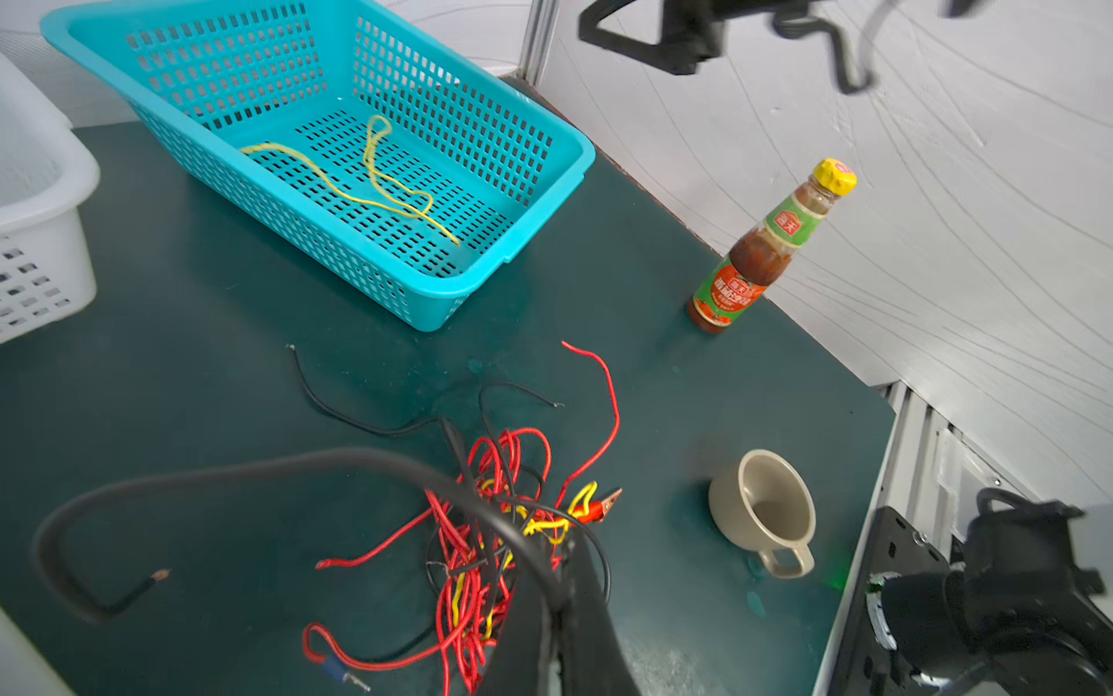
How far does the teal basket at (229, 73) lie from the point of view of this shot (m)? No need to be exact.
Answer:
Maybe 0.37 meters.
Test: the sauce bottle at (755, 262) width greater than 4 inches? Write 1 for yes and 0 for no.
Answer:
0
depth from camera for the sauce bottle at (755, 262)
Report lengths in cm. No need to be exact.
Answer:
It's roughly 38 centimeters from the lens.
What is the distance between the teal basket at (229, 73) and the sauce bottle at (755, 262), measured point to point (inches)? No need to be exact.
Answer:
Estimated: 21 inches.
